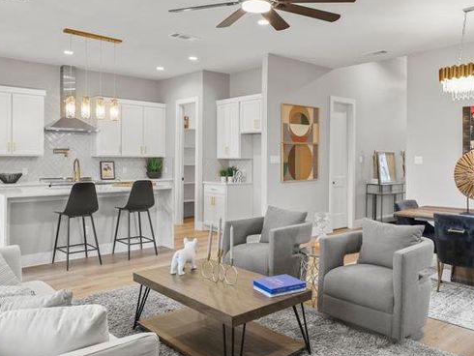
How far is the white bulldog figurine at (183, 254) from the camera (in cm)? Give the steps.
Endpoints: (184, 238), (183, 274)
Physical span: about 25.7 cm
Apparent span = sqrt((184 - 183)^2 + (274 - 238)^2) = 36 px
Focal length: about 450 px
Depth = focal length * physical span / apparent span = 450 * 25.7 / 36 = 321.2 cm
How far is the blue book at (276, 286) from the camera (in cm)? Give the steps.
Endpoints: (253, 288), (305, 282)
Physical span: about 33.0 cm
Apparent span = sqrt((305 - 253)^2 + (288 - 282)^2) = 52 px
Depth = focal length * physical span / apparent span = 450 * 33.0 / 52 = 285.6 cm
